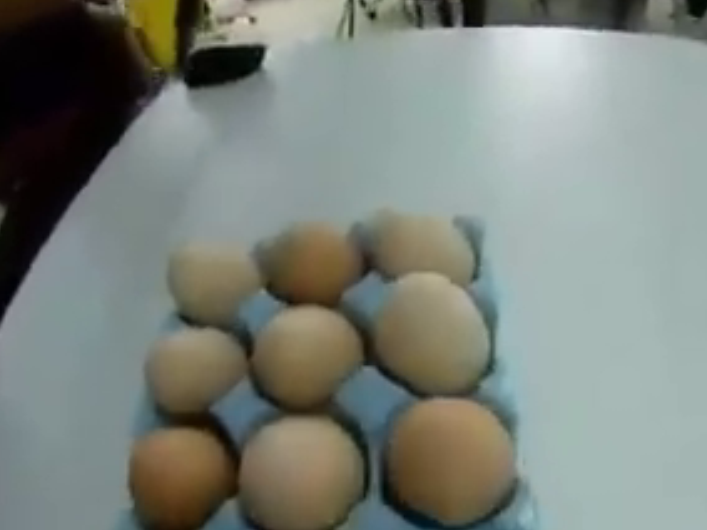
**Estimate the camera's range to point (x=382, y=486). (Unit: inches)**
5.7 inches

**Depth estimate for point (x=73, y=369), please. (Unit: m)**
0.265 meters

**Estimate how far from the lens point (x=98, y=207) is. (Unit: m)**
0.391 meters

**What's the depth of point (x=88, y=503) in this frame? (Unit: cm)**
20.2 centimeters

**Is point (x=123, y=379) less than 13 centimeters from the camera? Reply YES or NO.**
NO

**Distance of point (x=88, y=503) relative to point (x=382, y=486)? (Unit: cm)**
15.1 centimeters

